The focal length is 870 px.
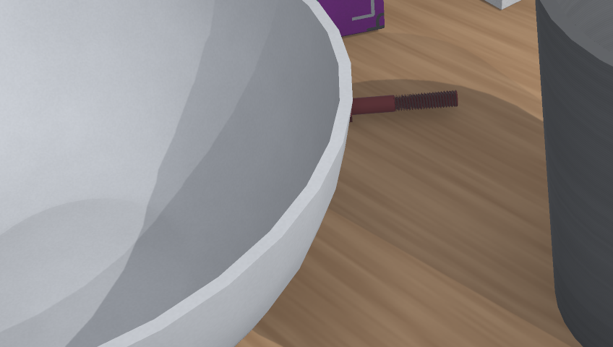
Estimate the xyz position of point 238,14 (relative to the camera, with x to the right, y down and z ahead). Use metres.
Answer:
(-0.020, -0.048, 0.261)

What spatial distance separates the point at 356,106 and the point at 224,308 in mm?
143

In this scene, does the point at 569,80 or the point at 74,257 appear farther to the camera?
the point at 74,257

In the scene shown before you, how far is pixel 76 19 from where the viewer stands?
0.926 ft

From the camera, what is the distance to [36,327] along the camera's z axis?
24.2 centimetres

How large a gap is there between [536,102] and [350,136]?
0.07 m

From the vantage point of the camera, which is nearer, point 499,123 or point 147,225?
point 147,225

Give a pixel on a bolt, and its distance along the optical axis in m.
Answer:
(403, 103), 0.297 m

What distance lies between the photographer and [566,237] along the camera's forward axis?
20.4cm

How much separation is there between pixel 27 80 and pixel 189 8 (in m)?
0.06

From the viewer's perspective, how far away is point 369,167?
0.929 feet

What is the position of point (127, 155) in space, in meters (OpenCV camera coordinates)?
(-0.058, -0.006, 0.285)

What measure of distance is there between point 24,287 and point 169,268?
0.139ft

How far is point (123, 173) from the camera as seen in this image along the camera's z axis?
28.3 centimetres

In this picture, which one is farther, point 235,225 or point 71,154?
point 71,154

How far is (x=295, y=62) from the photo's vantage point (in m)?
0.24

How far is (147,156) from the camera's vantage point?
28.3 cm

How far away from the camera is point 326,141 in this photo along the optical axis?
0.22 m
